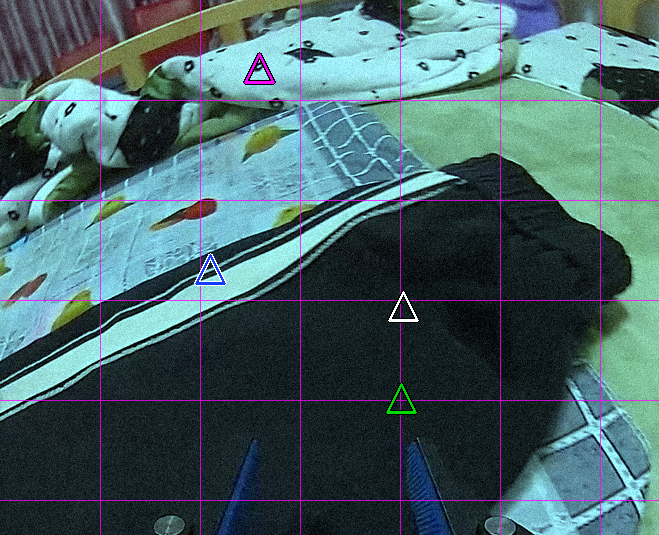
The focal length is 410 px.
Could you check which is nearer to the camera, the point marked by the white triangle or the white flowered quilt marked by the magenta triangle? point marked by the white triangle
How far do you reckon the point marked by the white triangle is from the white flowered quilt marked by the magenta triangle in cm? 61.6
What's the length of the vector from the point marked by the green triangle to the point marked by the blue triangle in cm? 18.2
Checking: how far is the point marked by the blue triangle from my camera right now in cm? 30.4
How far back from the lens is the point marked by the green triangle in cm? 18.5
